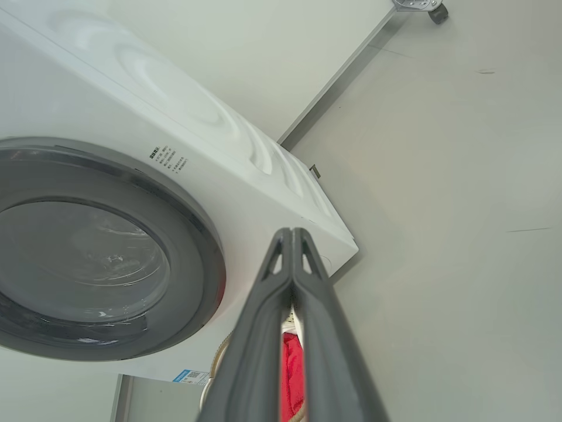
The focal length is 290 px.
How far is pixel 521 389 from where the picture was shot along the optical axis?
0.34m

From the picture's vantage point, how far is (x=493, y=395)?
13.92 inches

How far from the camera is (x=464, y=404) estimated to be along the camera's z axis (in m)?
0.37

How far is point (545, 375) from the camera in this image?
0.33 metres

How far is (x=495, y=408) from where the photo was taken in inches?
13.59
